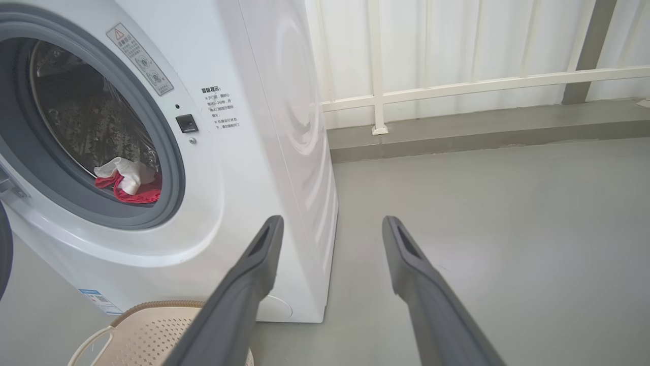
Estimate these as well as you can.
### From where the camera stands, is the spot at pixel 70,123 or the white railing near 458,88 closer?
spot at pixel 70,123

### Estimate the distance between the camera and the spot at pixel 74,310. (in inches) Just the number.
28.3

### Depth estimate for the spot at pixel 564,116, please. (in inches) Just the number.
39.4

### Give me the range from the camera to the spot at pixel 301,153. (in inches) Just the number.
18.2

### Looking at this photo, what's the depth of the spot at pixel 288,267? (in inches) Just the number.
16.7

### Of the spot at pixel 543,250 and the spot at pixel 304,95, which has the smaller depth?
spot at pixel 304,95

### If you measured straight from the white railing near 458,88 to the spot at pixel 301,153 with a ruler, what would you get? (in inches) Just the number.
38.2

